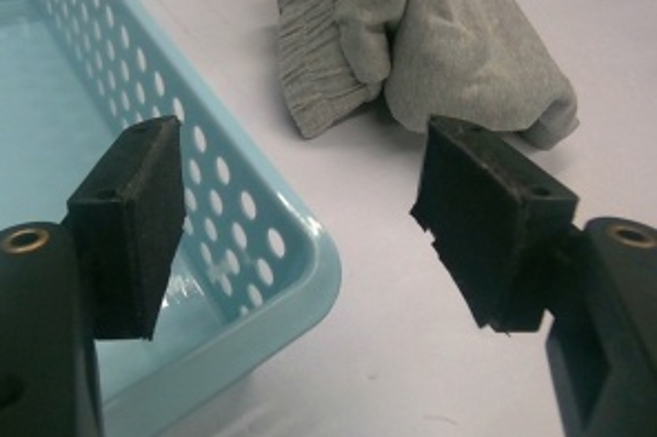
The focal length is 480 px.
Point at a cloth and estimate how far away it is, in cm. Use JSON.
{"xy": [440, 27], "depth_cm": 22.4}
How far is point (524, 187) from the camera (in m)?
0.08
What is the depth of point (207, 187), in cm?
16.3
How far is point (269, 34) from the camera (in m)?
0.33
